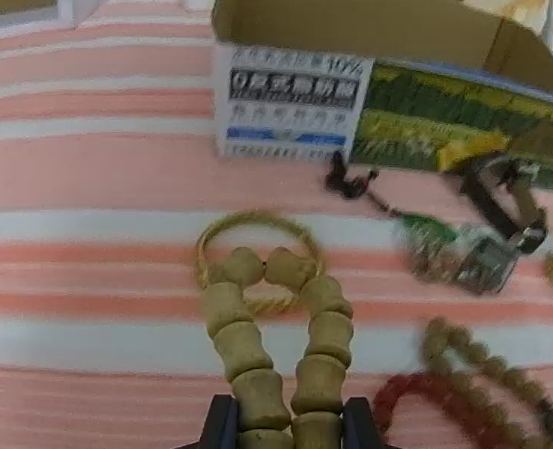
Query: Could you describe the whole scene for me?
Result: A pink, orange and white striped cloth covers the surface, and a gripper at the bottom holds a loop of chunky tan beads above it. A thin yellowish ring lies behind the beads, with red and tan bead strings to the right. At the back is an open cardboard box with printed sides, and near it are a dark watch-like band and some small trinkets.
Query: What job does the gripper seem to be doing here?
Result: Picking up or placing a beaded bracelet
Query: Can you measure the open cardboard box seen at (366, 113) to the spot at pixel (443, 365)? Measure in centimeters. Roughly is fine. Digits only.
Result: 16
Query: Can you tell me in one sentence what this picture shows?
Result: A gripper holds a string of tan, bamboo-like beads over a striped cloth, with other beaded jewelry, small trinkets and an open cardboard box nearby.
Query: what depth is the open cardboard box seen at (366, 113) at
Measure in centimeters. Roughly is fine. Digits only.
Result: 28
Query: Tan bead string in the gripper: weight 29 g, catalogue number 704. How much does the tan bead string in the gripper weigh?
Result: The tan bead string weighs 29 g.
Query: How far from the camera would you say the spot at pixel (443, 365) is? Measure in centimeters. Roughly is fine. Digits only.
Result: 19
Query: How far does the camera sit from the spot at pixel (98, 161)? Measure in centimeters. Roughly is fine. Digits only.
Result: 29
